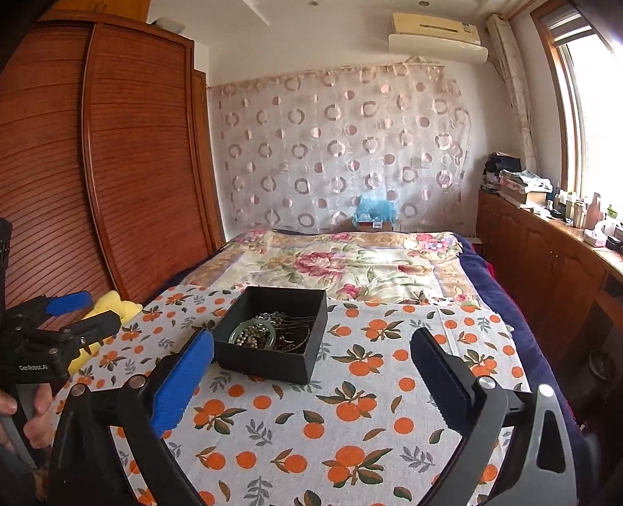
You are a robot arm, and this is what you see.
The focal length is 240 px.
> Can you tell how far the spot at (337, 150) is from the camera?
193.6 cm
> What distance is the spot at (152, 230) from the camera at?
96.7 cm
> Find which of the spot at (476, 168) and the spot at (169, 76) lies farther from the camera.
the spot at (476, 168)
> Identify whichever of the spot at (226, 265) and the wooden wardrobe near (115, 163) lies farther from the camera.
the spot at (226, 265)
